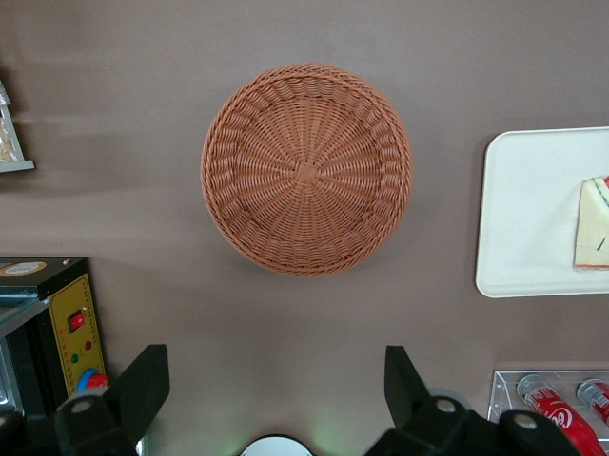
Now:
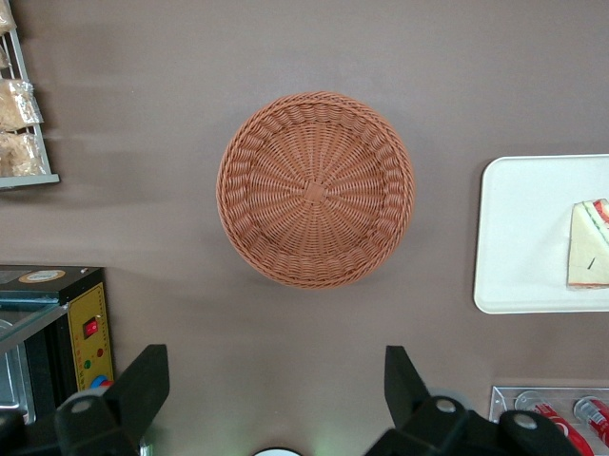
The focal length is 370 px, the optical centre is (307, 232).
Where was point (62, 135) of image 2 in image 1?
[33, 117]
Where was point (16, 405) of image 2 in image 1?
[5, 400]
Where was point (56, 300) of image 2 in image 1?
[35, 295]
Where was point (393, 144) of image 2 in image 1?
[389, 120]
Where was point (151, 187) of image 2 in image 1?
[133, 172]
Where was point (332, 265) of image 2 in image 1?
[326, 251]
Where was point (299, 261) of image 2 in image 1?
[291, 247]
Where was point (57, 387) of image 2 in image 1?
[43, 382]
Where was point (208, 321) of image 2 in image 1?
[200, 310]
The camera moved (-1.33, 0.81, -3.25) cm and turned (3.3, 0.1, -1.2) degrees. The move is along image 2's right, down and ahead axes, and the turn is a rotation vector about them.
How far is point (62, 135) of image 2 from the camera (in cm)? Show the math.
In image 1: (33, 117)
Lens distortion: small
Without the rotation = (33, 117) rotated by (-3.3, -0.1, 1.2) degrees = (39, 134)
Parallax in x = 39 - 62 = -23 px
Pixels from centre = 39 - 307 = -268 px
Depth = (focal length * move right - pixels from centre * move ahead) / parallax = (370 * (-1.33) - (-268) * (-3.25)) / (-23) = (-492.1 - 871) / (-23) = -1363.1 / (-23) = 59.3 cm
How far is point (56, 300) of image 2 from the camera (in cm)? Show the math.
In image 1: (35, 295)
Lens distortion: small
Without the rotation = (35, 295) rotated by (-3.3, -0.1, 1.2) degrees = (29, 311)
Parallax in x = 29 - 56 = -27 px
Pixels from centre = 29 - 307 = -278 px
Depth = (focal length * move right - pixels from centre * move ahead) / parallax = (370 * (-1.33) - (-278) * (-3.25)) / (-27) = (-492.1 - 903.5) / (-27) = -1395.6 / (-27) = 51.7 cm
